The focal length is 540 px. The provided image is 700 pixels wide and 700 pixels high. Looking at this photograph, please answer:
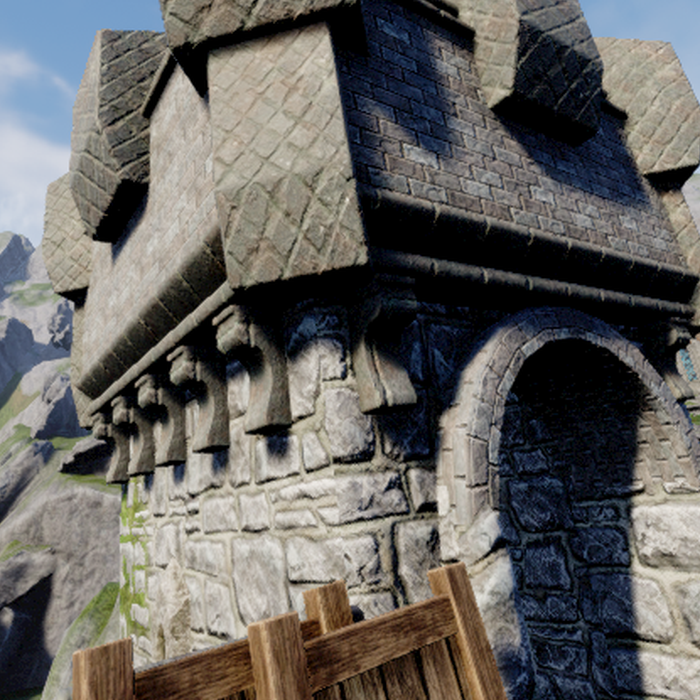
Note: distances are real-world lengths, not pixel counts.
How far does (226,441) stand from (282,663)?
2.53m

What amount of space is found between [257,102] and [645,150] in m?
5.13

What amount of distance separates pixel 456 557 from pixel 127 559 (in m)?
4.67

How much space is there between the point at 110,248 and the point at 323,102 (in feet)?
13.3

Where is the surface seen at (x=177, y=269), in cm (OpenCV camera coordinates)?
(-132, -63, 404)

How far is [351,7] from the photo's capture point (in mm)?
3376

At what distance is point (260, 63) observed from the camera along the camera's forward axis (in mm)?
3449

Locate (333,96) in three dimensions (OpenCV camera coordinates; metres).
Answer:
(-0.11, -1.63, 3.29)

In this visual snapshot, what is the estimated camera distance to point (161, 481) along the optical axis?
578 centimetres

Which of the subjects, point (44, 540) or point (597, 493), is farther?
point (44, 540)

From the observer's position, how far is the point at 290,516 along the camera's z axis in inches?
143

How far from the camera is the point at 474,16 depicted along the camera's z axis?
480 cm

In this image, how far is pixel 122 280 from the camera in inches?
224

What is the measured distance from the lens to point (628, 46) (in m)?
6.65

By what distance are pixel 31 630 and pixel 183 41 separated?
68455 mm

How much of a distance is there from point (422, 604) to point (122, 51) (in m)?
5.71

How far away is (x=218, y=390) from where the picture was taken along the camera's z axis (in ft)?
14.7

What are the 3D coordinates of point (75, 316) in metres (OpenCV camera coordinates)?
(-3.83, -0.49, 7.36)

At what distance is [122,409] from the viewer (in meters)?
5.93

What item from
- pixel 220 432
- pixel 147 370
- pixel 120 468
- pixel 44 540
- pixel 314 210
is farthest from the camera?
pixel 44 540

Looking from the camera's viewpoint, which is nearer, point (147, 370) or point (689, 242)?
point (147, 370)

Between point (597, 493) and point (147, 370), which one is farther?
point (597, 493)

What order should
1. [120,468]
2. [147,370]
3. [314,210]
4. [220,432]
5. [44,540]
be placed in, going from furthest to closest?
[44,540]
[120,468]
[147,370]
[220,432]
[314,210]
